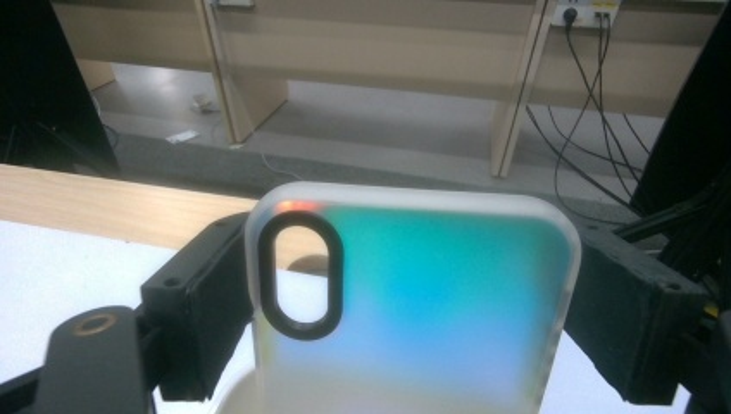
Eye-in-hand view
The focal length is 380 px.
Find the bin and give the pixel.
No bin in view
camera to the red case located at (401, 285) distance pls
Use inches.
No red case in this image
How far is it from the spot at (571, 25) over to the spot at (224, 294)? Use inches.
54.9
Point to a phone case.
(431, 302)
